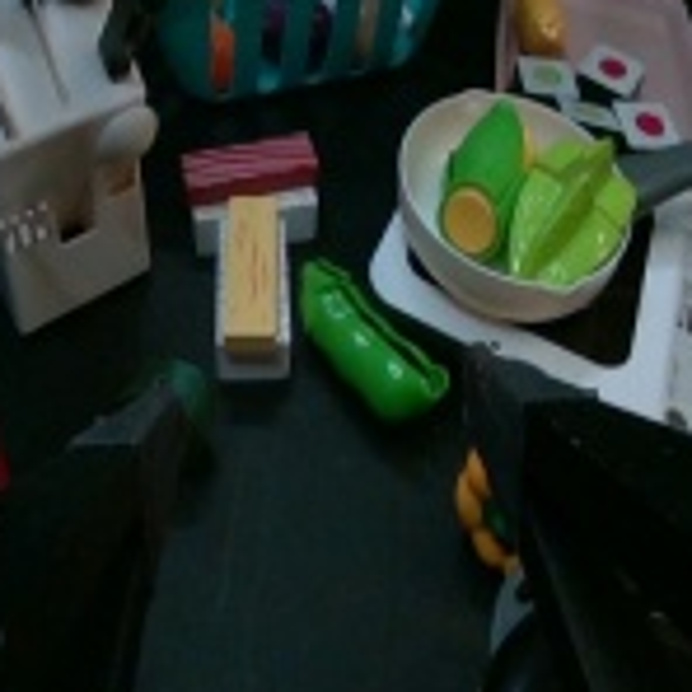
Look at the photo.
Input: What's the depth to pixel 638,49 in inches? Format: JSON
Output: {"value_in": 22.2}
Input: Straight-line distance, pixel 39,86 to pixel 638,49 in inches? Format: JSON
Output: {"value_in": 17.6}
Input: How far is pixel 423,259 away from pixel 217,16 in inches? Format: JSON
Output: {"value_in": 6.8}
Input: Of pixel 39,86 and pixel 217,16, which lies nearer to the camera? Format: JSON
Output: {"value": "pixel 39,86"}
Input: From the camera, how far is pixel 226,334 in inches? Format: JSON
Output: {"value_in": 14.0}
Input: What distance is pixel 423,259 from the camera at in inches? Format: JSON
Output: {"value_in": 15.4}
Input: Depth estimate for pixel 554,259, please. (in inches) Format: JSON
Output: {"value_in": 15.0}
